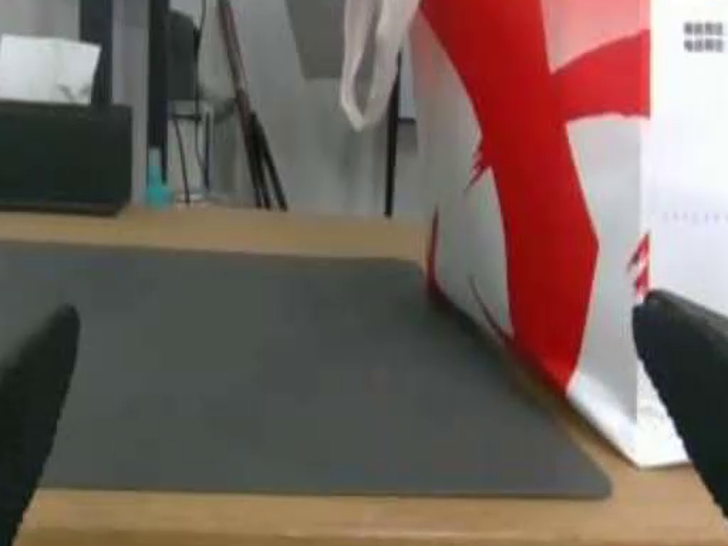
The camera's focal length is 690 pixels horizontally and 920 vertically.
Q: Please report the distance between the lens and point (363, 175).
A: 125.7 in
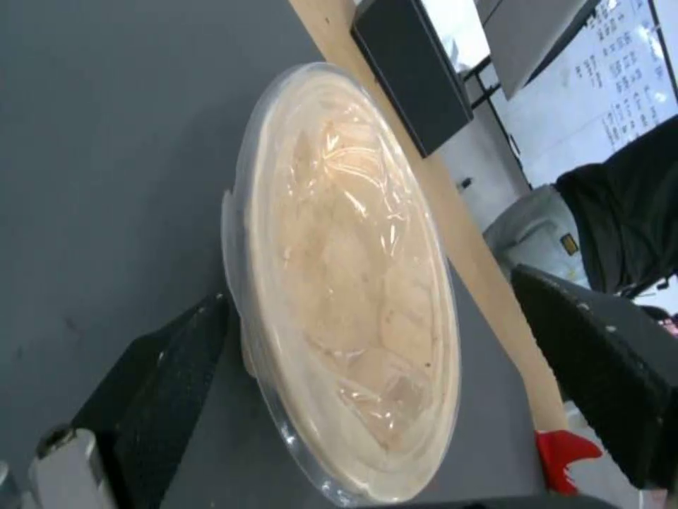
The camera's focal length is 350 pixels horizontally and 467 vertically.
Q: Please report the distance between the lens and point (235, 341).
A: 6.6 in
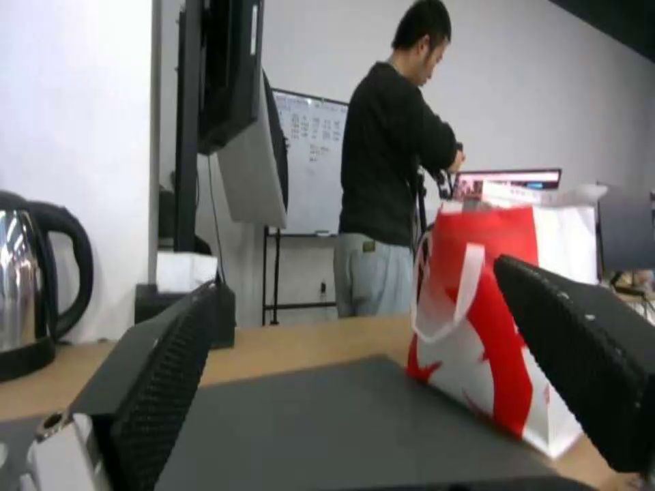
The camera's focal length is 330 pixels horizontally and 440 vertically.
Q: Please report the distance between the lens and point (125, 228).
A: 28.6 in
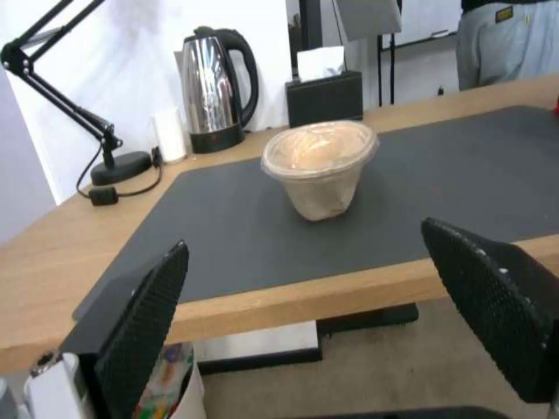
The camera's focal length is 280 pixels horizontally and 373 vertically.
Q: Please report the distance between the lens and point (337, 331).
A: 52.2 in
